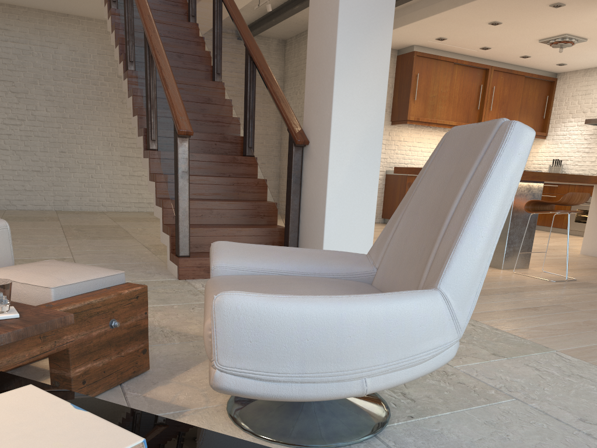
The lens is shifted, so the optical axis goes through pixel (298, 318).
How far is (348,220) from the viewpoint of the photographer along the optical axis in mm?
3838

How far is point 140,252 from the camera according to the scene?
481 cm

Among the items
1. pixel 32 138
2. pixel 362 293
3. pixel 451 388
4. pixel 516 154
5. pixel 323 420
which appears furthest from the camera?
pixel 32 138

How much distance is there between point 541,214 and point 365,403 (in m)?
8.87

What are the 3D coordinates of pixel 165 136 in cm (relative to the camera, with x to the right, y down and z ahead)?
(-104, -142, 397)

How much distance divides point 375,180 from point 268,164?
3.53ft

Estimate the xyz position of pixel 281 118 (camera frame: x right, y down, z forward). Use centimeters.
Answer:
(-14, -163, 414)

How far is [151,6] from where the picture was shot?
6013 millimetres

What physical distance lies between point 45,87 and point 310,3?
18.6ft

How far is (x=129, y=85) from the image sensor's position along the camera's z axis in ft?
16.5

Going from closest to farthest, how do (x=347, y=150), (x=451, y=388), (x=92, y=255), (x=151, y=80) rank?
(x=451, y=388), (x=347, y=150), (x=151, y=80), (x=92, y=255)

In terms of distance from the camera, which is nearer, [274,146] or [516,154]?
[516,154]

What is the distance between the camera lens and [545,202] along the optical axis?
4509 mm

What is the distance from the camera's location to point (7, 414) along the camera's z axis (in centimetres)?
85

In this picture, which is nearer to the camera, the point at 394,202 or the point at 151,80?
the point at 151,80

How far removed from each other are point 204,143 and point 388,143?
4863mm

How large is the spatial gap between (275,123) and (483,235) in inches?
126

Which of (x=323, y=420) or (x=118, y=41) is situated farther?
(x=118, y=41)

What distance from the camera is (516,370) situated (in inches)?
91.0

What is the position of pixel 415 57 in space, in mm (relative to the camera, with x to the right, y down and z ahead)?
(1843, -4118, 8012)

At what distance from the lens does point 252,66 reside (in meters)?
4.58

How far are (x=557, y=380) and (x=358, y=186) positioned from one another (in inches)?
83.9

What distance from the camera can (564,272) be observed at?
5.01 metres
